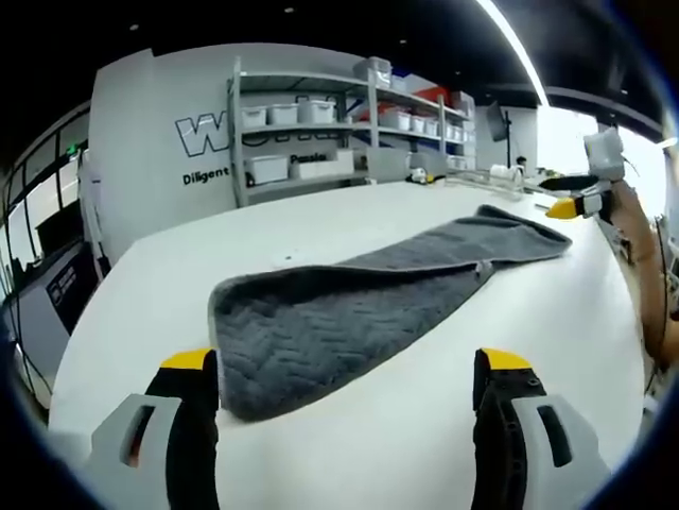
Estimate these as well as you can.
Query: Answer this for the image: the surface at (331,209) closer to the camera than the surface at (348,70)? Reply YES or NO.
Result: YES
Query: How far is the surface at (278,100) from me, looking through this camera? Round it. Tell me briefly.
Result: About 7 feet from the camera.
Query: I'd like the distance from the camera to the surface at (288,79). Round it. Answer in a sentence.
Result: I'd say 6 feet.
Query: Give the depth of the surface at (368,176) relative to the camera. Round it. Answer in a sentence.
Result: It's 7 feet away.
